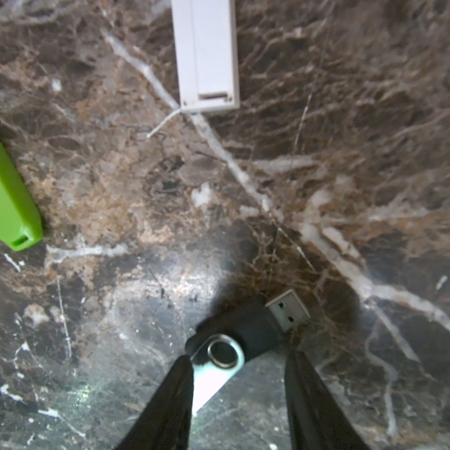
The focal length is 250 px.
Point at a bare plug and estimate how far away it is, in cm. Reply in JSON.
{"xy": [287, 309], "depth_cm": 9.5}
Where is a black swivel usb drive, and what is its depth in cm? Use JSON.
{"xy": [252, 331], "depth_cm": 9.3}
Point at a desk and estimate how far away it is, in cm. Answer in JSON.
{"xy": [427, 156], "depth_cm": 7.7}
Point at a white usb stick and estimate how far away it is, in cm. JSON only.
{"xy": [207, 54], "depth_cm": 7.5}
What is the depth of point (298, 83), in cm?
7.9
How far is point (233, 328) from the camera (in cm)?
9.4
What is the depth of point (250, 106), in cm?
8.4
